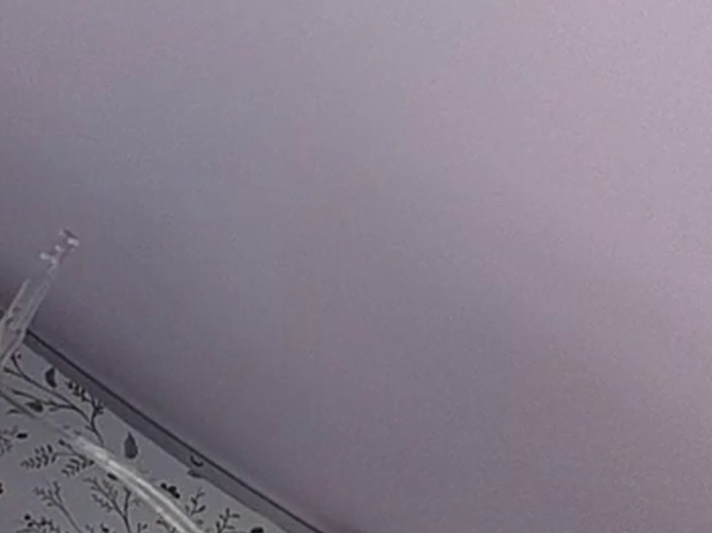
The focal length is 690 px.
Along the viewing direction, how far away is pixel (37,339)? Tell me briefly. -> In this image, the depth of pixel (37,339) is roughly 63.5 centimeters.
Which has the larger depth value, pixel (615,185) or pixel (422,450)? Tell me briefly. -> Of pixel (615,185) and pixel (422,450), the more remote from the camera is pixel (422,450).
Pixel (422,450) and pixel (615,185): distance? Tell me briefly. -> A straight line from pixel (422,450) to pixel (615,185) would be 24.0 centimeters long.
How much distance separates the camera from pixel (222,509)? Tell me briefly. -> Pixel (222,509) has a depth from the camera of 54.0 centimeters.
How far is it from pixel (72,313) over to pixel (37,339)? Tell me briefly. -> The vector from pixel (72,313) to pixel (37,339) has a length of 6.5 centimeters.
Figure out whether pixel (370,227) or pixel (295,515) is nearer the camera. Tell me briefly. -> Measured from the camera, the closer of pixel (295,515) and pixel (370,227) is pixel (370,227).
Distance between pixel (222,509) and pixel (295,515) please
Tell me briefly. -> The distance separating pixel (222,509) and pixel (295,515) is roughly 6.5 centimeters.
